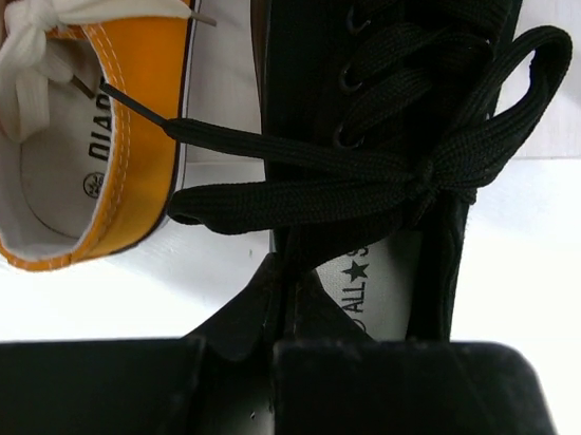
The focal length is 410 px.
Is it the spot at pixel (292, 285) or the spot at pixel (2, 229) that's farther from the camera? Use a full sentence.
Looking at the spot at pixel (292, 285) and the spot at pixel (2, 229), the one further back is the spot at pixel (2, 229).
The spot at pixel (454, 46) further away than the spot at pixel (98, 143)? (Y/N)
N.
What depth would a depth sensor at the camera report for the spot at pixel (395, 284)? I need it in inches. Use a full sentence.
The camera sees the spot at pixel (395, 284) at a depth of 5.5 in.
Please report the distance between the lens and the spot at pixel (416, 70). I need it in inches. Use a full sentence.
In camera coordinates, the spot at pixel (416, 70) has a depth of 4.5 in.
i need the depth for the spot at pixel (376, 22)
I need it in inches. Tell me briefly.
The spot at pixel (376, 22) sits 4.5 in from the camera.
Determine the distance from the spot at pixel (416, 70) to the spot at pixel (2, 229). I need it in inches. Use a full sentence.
Measured in 3D, the distance from the spot at pixel (416, 70) to the spot at pixel (2, 229) is 5.3 in.
